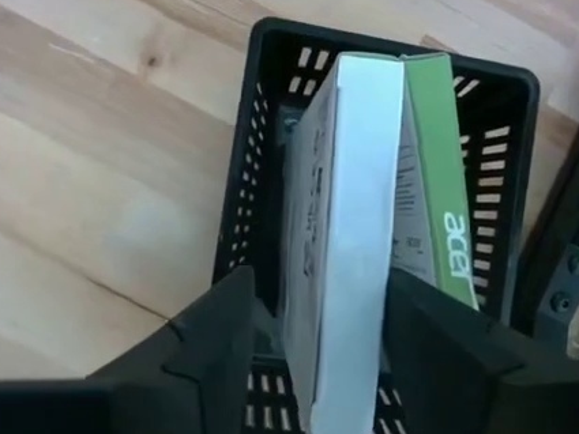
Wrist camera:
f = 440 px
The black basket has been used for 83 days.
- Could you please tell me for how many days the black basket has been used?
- 83 days
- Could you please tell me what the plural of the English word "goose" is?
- It's "geese".
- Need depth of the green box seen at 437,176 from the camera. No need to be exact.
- 13 cm
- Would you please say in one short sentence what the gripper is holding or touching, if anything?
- The gripper's fingers are on either side of a white box and appear to be gripping it.
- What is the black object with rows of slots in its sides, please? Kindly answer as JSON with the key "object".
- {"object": "basket"}
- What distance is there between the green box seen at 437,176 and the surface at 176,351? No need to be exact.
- 9 cm
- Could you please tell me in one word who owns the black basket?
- Unknown
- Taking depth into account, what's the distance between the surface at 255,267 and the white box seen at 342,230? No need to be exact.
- 12 cm
